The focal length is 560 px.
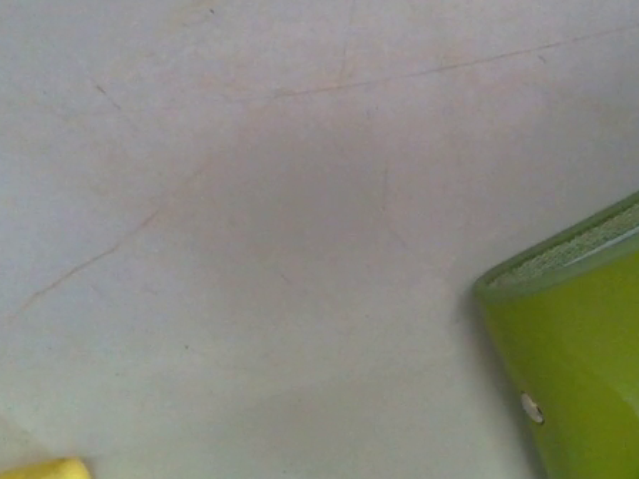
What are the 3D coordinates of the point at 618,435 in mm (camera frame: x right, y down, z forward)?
(47, 31, 83)

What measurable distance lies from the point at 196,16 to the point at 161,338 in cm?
5.1

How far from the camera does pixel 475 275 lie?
0.312 ft

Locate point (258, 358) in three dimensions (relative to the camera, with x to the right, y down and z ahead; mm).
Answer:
(-10, 20, 94)

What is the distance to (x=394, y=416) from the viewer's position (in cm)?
9.7

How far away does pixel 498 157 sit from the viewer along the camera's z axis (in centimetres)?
9.3

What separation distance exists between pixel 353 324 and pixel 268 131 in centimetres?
3.4

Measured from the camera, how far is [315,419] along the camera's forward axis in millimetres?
96

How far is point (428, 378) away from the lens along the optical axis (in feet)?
0.316

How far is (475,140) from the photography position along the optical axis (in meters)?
0.093

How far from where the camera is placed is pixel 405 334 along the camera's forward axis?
9.5 centimetres

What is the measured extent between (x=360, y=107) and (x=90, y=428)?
6.9cm

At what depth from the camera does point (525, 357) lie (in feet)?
0.278

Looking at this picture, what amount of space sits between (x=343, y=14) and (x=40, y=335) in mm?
70

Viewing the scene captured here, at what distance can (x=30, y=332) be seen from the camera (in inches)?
3.62

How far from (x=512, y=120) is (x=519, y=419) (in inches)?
2.10

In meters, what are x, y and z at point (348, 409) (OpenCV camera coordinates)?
(0.005, 0.030, 0.096)
